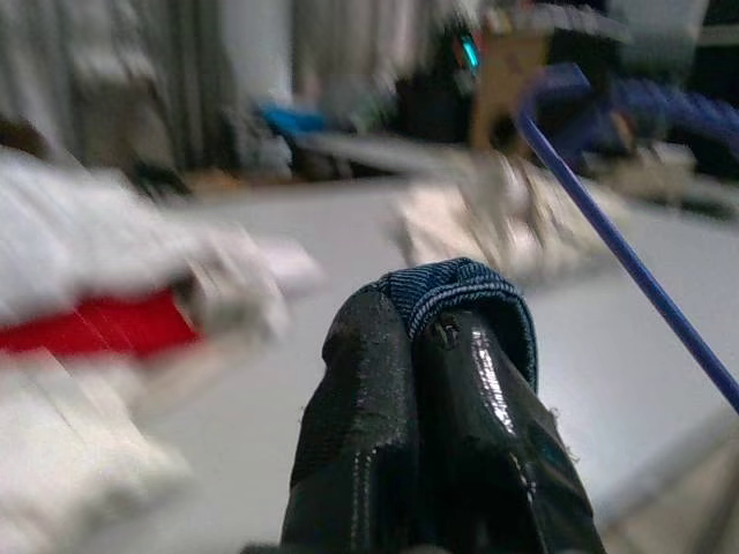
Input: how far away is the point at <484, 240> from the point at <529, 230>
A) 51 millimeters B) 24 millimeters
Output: A
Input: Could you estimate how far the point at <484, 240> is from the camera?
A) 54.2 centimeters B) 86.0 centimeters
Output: A
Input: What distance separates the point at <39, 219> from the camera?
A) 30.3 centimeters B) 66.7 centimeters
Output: A
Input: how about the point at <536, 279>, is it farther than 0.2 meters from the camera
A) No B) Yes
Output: B
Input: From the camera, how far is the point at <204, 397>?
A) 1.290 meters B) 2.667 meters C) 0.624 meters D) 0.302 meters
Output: D
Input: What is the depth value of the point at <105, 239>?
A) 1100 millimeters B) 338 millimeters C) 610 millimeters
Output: B
